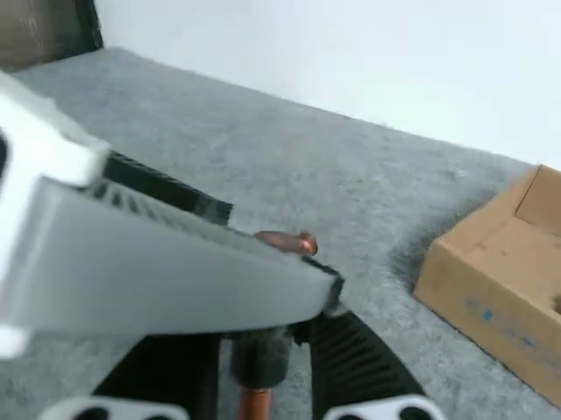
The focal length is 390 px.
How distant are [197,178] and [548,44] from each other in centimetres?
35.2

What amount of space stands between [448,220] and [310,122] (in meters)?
0.233

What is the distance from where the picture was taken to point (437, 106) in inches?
17.38

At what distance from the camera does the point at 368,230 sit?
32.9 cm

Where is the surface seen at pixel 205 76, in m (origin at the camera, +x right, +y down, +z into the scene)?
(-0.140, -0.220, 0.650)

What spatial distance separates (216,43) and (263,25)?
91 mm

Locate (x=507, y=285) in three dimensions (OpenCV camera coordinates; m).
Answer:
(0.114, 0.040, 0.209)

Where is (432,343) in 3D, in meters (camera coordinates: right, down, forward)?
(0.086, 0.081, 0.240)

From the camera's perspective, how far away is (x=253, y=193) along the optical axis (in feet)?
1.213

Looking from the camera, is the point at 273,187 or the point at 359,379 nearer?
the point at 359,379

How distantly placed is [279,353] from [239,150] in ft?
1.157

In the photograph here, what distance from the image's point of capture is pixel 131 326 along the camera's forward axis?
6.5 centimetres

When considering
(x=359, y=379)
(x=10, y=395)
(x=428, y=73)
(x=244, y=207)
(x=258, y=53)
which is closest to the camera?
(x=359, y=379)

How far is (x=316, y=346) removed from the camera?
0.321ft

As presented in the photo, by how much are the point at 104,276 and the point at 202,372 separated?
36mm

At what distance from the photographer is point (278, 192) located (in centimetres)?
37.1

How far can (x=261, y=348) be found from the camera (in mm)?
108

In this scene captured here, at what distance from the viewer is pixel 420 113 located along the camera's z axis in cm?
45.5

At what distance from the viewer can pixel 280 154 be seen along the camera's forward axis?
0.436m

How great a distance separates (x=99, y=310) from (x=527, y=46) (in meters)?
0.436

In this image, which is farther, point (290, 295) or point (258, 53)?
point (258, 53)

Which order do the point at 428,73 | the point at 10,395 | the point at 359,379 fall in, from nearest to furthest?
the point at 359,379, the point at 10,395, the point at 428,73

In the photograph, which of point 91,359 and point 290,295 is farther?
point 91,359
